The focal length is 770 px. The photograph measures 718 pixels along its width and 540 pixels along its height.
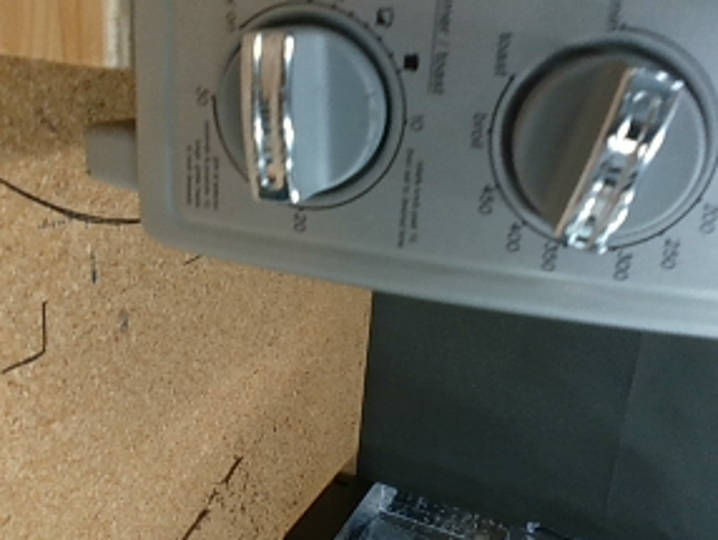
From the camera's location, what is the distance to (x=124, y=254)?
300mm

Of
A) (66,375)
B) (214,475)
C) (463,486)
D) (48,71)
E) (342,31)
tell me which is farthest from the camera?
(463,486)

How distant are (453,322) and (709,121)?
1.407 feet

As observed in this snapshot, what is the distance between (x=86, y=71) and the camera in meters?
0.262

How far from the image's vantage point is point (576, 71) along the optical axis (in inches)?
5.59

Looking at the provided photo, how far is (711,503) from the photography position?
529mm

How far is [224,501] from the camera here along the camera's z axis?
1.393 ft

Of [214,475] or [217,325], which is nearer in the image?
[217,325]

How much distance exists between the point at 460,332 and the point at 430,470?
12.6 centimetres

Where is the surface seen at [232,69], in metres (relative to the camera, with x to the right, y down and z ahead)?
(-0.027, -0.043, 0.164)

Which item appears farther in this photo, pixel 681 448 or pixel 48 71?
pixel 681 448

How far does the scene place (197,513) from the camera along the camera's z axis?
15.66 inches

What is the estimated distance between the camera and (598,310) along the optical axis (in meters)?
0.161

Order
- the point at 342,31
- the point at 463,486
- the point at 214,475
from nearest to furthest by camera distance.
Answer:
the point at 342,31
the point at 214,475
the point at 463,486

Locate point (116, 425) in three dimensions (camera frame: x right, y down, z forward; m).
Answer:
(-0.099, 0.064, 0.319)

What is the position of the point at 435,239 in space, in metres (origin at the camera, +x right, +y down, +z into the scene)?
(0.016, -0.006, 0.163)

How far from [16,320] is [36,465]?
0.192 ft

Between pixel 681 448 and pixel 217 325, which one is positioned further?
pixel 681 448

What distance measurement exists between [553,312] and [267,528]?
37.2 cm

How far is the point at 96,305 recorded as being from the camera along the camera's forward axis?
292 millimetres

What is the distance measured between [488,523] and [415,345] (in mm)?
147

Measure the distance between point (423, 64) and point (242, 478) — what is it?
1.104 feet

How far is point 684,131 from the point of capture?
14.0 centimetres
